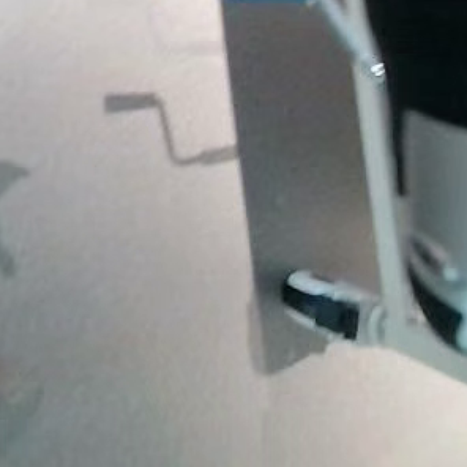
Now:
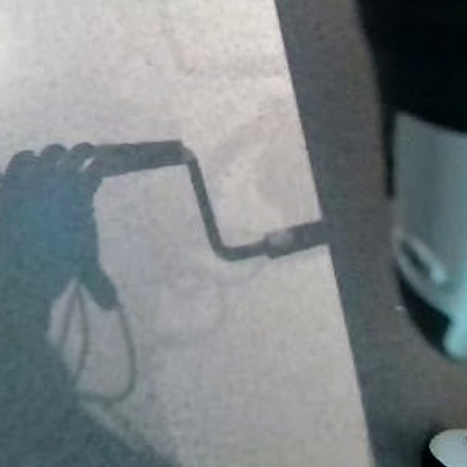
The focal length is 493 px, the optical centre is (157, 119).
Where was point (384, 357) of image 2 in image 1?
[265, 227]
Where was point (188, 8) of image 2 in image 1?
[165, 5]
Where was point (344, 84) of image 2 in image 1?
[260, 60]
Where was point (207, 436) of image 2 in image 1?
[160, 262]
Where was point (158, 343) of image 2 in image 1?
[136, 210]
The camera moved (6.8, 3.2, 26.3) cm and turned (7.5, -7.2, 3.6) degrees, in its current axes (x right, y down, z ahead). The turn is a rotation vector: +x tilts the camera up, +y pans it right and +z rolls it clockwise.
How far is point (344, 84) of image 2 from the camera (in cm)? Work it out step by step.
Match in image 1: (260, 60)
Lens distortion: small
Without the rotation = (260, 60) rotated by (-7.5, 7.2, -3.6) degrees = (324, 115)
Parallax in y = 115 - 84 = 31 px
Pixels from centre = 115 - 119 = -4 px
Depth = (focal length * move down - pixels from centre * move ahead) / parallax = (493 * 3.2 - (-4) * 26.3) / 31 = (1577.6 - (-105.2)) / 31 = 1682.8 / 31 = 54.3 cm
